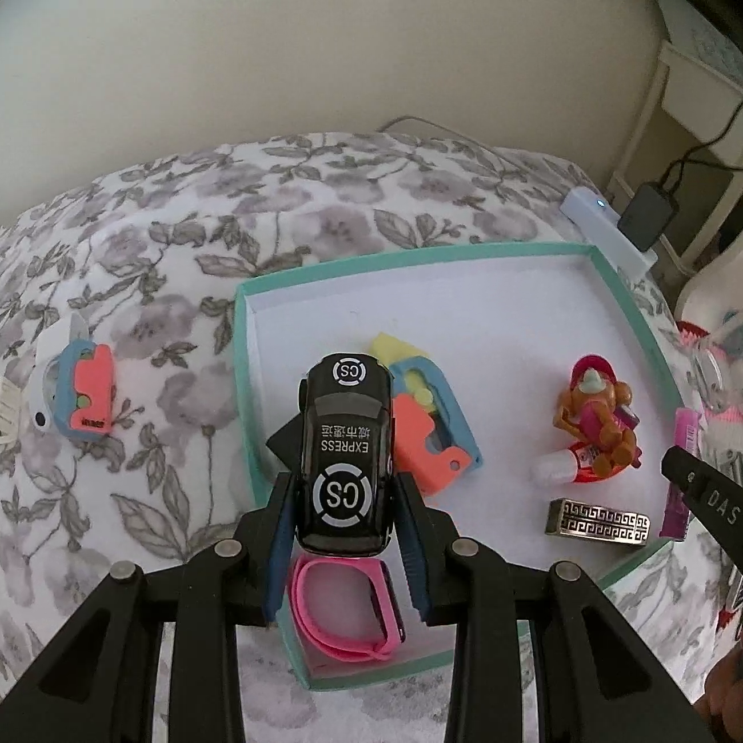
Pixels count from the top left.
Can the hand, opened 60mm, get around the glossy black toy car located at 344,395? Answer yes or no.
yes
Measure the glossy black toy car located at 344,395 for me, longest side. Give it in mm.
roughly 68mm
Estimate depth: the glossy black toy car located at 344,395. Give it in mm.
roughly 114mm
